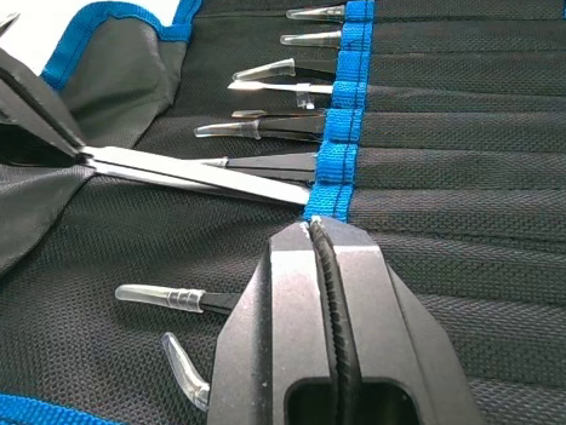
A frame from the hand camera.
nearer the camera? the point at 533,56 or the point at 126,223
The point at 126,223
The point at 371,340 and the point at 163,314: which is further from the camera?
The point at 163,314
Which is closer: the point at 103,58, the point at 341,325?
The point at 341,325
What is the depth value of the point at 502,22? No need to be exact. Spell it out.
Twenty centimetres
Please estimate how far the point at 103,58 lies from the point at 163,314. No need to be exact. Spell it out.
Thirteen centimetres
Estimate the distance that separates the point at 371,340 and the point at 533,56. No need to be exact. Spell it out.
Sixteen centimetres
